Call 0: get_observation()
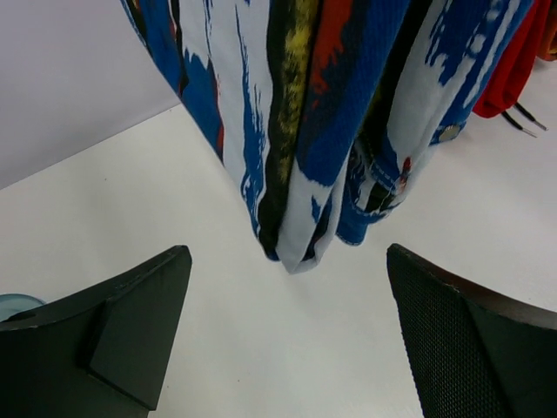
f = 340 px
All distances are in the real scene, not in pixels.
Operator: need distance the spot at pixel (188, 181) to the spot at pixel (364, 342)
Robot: Roughly 310 mm.
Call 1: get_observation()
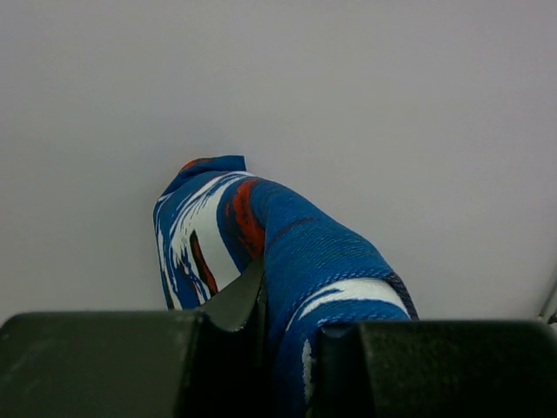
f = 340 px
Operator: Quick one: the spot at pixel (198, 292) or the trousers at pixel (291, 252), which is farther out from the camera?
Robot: The spot at pixel (198, 292).
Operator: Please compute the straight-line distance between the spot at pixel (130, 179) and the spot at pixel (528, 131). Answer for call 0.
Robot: Roughly 552 mm.
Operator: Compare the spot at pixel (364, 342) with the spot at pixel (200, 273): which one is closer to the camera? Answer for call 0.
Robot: The spot at pixel (364, 342).
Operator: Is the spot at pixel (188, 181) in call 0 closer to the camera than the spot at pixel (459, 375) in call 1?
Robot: No.
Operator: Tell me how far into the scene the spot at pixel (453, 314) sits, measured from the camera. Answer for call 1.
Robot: Roughly 538 mm.
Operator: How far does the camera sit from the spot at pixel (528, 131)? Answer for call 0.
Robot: Roughly 439 mm.
